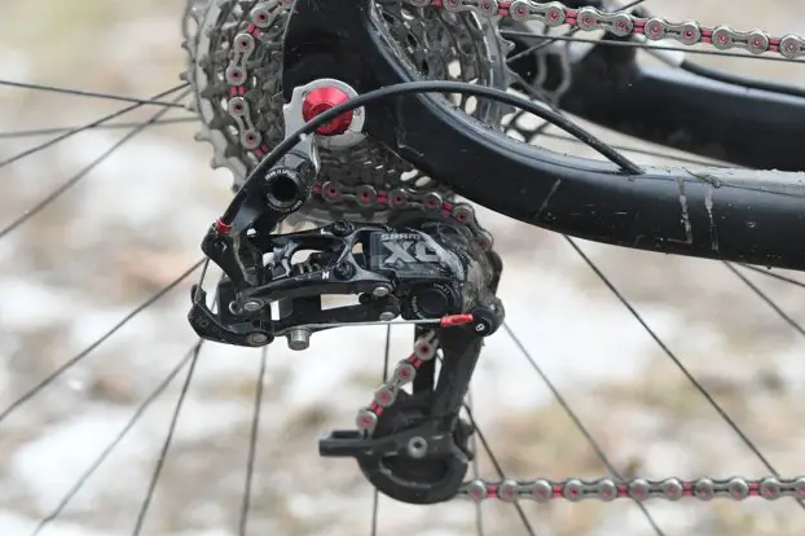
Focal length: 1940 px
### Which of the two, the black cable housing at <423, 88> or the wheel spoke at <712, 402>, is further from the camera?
wheel spoke

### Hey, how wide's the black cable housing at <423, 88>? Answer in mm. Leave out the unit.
4

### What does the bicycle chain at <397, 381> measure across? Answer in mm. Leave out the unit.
7

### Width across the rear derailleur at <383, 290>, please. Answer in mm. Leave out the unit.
119

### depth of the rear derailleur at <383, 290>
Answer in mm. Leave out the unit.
705

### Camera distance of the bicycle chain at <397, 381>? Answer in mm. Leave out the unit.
768

